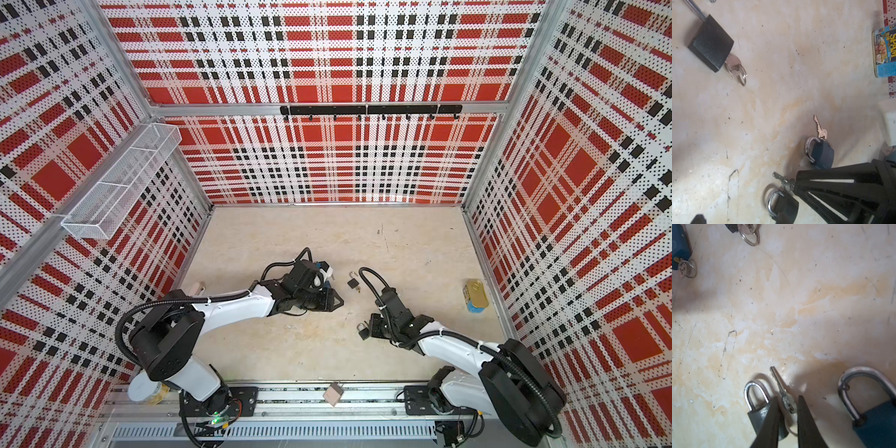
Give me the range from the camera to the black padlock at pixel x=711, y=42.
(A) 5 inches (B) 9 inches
(A)
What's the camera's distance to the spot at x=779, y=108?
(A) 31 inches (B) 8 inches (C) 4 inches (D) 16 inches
(B)
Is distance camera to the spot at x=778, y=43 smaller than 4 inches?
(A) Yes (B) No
(B)
